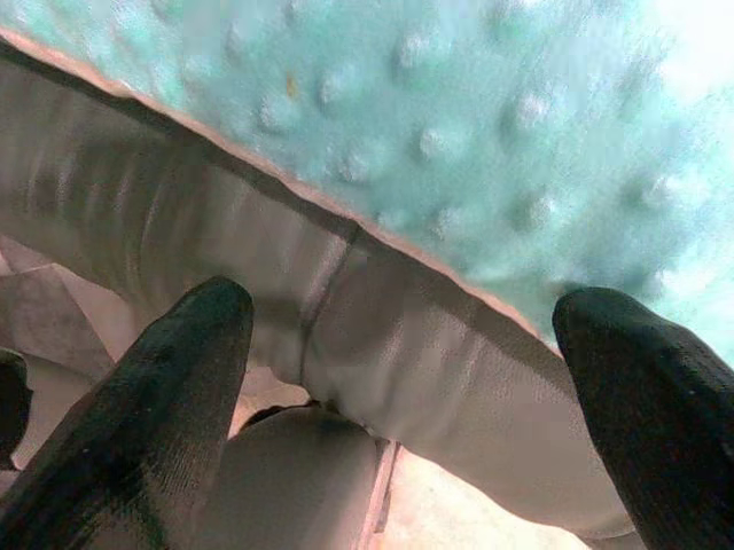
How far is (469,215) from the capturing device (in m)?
0.096

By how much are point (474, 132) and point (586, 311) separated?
0.039 metres

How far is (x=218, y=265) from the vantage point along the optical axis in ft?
0.539

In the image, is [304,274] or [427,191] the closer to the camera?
[427,191]

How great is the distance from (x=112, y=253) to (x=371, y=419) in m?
0.122

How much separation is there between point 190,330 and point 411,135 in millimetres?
55

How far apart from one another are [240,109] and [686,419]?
104mm

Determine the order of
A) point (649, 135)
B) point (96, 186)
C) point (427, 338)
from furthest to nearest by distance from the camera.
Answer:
1. point (96, 186)
2. point (427, 338)
3. point (649, 135)

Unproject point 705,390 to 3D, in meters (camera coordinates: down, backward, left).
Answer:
(0.015, -0.061, -0.044)

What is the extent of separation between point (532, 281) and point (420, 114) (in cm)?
4.4

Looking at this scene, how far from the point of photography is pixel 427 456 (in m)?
0.169

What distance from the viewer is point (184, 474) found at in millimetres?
66

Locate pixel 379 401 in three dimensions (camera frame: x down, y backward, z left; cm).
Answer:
(4.5, -16.1, -0.3)

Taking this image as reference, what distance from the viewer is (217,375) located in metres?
0.079

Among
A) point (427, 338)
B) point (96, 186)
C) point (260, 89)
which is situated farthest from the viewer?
point (96, 186)

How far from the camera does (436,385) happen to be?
14.8 centimetres

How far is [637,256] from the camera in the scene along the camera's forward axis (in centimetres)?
8.9

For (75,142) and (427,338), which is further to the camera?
(75,142)

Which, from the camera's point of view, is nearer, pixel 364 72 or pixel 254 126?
pixel 364 72

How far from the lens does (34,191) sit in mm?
185

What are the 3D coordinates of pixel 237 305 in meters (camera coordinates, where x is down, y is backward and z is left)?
(0.007, -0.091, 0.026)

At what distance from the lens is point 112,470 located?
0.173 feet
